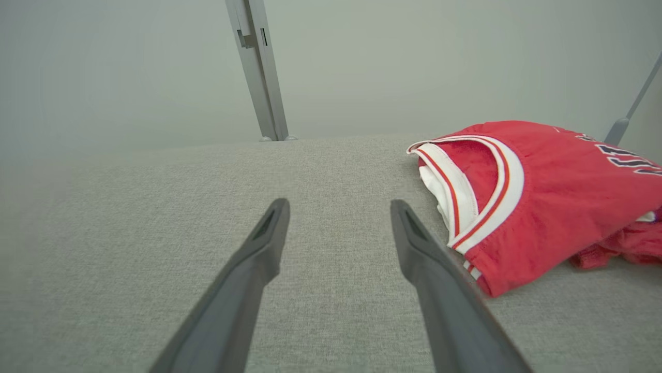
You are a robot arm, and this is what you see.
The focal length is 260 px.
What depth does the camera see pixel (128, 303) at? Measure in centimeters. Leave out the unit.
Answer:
18.9
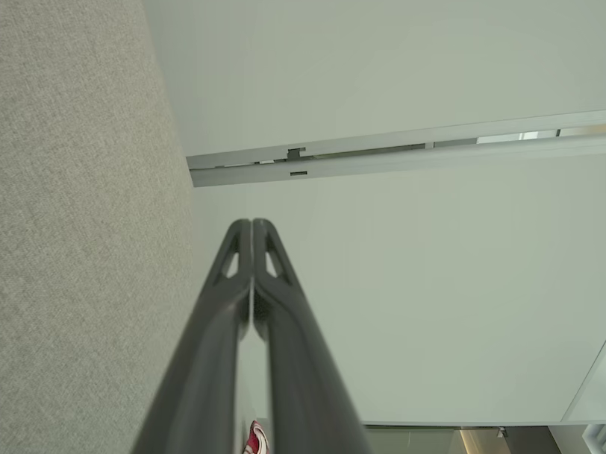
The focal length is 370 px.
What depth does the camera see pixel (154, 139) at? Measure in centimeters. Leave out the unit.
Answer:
32.3
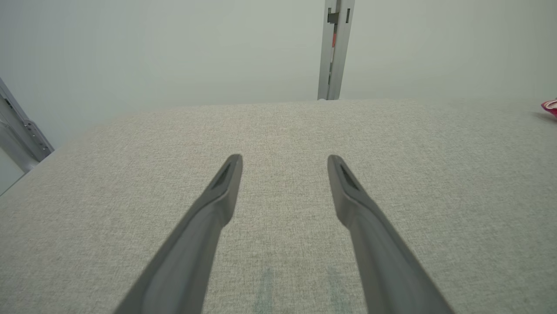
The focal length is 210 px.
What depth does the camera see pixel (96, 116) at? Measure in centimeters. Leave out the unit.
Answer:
68.2
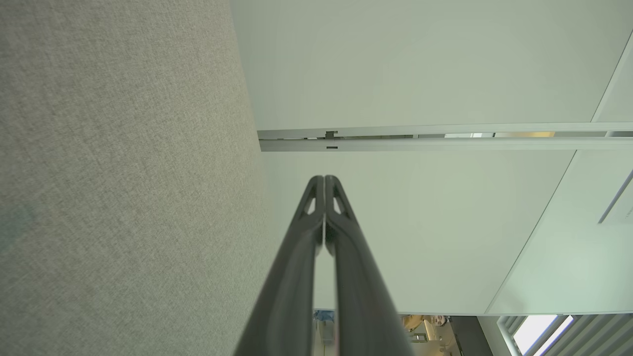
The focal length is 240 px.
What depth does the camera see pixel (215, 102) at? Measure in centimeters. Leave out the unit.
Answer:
28.3
